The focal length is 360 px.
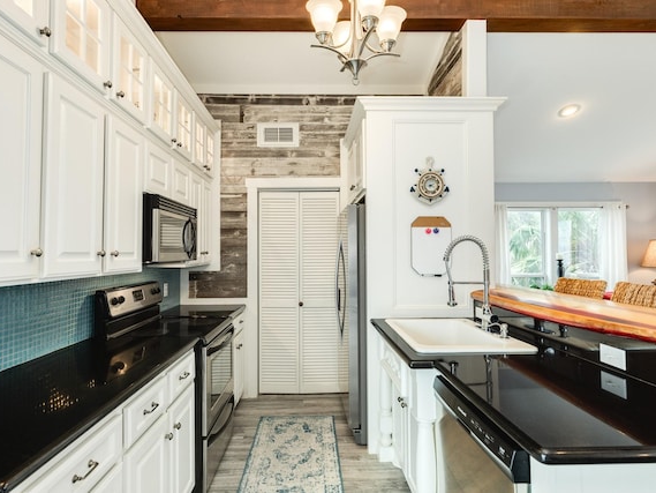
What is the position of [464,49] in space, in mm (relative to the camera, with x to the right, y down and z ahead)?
(1001, -1456, 2701)

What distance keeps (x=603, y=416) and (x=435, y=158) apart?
1.92m

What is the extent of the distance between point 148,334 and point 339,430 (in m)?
1.67

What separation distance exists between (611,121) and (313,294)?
3.86m

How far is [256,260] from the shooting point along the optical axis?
362cm

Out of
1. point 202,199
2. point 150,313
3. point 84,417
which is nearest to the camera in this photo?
point 84,417

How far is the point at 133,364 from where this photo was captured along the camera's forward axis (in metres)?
1.55

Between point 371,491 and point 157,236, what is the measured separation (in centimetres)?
197

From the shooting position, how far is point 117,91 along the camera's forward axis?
1.71m

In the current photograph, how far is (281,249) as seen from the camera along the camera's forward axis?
3657 millimetres

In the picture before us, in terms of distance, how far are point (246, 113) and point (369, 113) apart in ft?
5.23

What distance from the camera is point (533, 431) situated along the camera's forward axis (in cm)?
96

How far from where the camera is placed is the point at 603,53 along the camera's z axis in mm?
3137

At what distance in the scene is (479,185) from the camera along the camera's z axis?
2611 millimetres

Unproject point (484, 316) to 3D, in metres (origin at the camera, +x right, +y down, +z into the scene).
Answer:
(0.88, 0.40, 2.07)

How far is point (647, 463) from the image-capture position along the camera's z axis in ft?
2.90

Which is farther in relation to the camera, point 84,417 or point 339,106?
point 339,106

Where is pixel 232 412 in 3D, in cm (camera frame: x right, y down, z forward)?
(-74, 128, 276)

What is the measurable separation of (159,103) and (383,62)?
200 cm

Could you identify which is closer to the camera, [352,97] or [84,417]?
[84,417]

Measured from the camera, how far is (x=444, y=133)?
8.54ft

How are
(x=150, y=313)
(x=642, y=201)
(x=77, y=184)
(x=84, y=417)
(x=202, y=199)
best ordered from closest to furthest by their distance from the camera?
1. (x=84, y=417)
2. (x=77, y=184)
3. (x=150, y=313)
4. (x=202, y=199)
5. (x=642, y=201)

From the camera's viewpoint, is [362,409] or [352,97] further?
[352,97]
